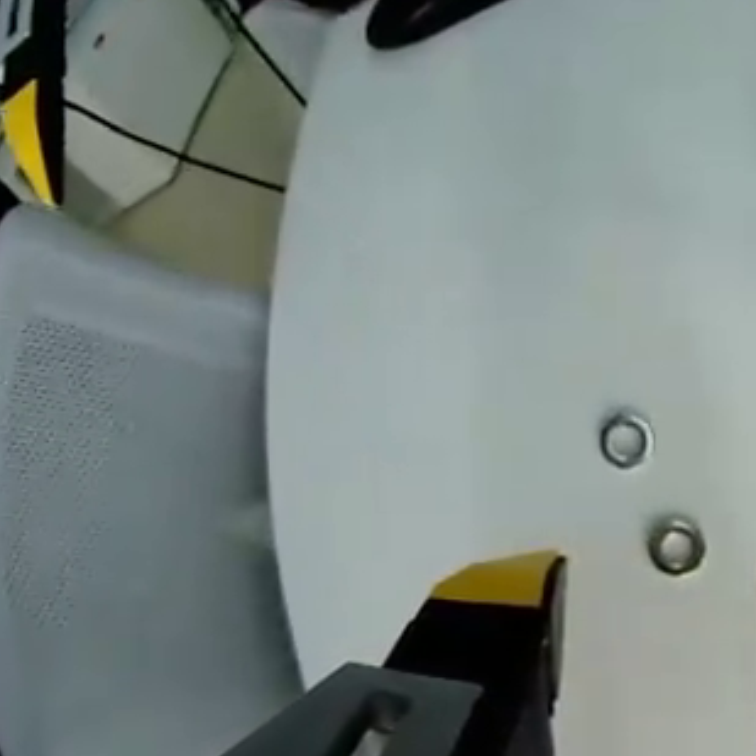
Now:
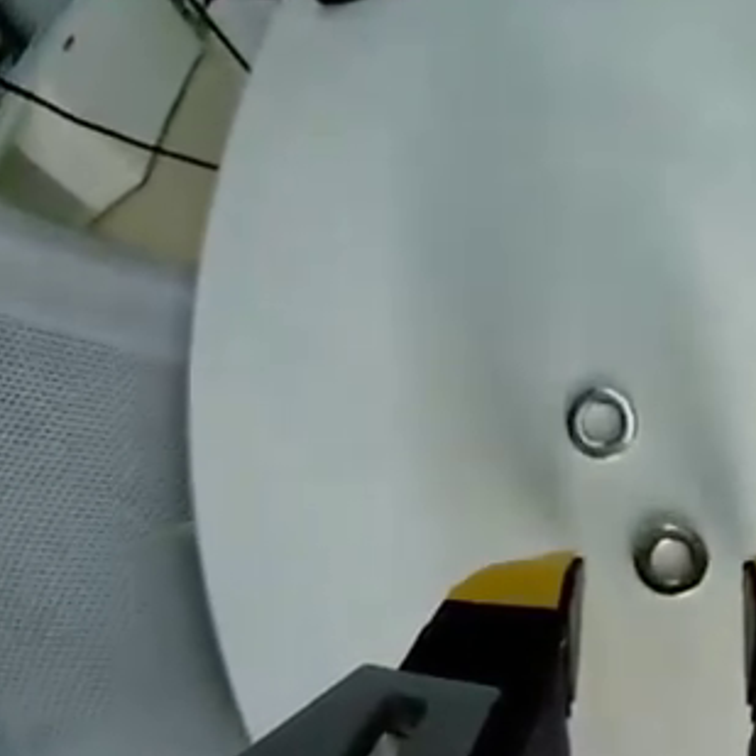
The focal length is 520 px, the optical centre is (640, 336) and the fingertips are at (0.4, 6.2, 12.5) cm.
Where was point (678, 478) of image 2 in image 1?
[684, 486]
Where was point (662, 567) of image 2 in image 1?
[670, 553]
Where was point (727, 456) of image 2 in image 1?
[724, 471]
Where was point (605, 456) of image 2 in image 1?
[629, 467]
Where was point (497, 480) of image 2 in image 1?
[540, 484]
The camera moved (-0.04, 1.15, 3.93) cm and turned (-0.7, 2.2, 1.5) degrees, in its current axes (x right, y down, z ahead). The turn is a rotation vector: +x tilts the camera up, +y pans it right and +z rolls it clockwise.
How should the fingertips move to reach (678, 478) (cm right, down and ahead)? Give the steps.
Match in image 1: (684, 486)
Lens distortion: small
With the camera's turn undone = (684, 486) rotated by (0.7, -2.2, -1.5) degrees = (668, 478)
Parallax in x = 668 − 678 = -10 px
Pixels from centre = 668 − 640 = 28 px
Depth = (focal length × move right − pixels from centre × move ahead) / parallax = (520 × (-0.04) − 28 × 3.93) / (-10) = (-20.8 − 110.04) / (-10) = -130.84 / (-10) = 13.1 cm
Right of the camera = (x − centre x) × depth / focal length = (678 − 640) × 13.1 / 520 = 1.0 cm
Down from the camera = (y − centre y) × depth / focal length = (478 − 336) × 13.1 / 520 = 3.6 cm
From the fingertips = (right, down, depth) − fingertips = (1.0, 3.6, 13.1) − (0.4, 6.2, 12.5) = (0.6, -2.6, 0.6) cm
Between the fingers? no
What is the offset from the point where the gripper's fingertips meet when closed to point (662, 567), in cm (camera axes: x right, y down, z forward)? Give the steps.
Match in image 1: (670, 553)
Lens distortion: too large to triangulate
Estimated depth ≈ 12.7 cm
Right of the camera ≈ 0.6 cm
Down from the camera ≈ 6.1 cm
From the fingertips = (right, down, depth) − fingertips = (0.6, 6.1, 12.7) − (0.4, 6.2, 12.5) = (0.2, -0.1, 0.2) cm
Between the fingers? yes
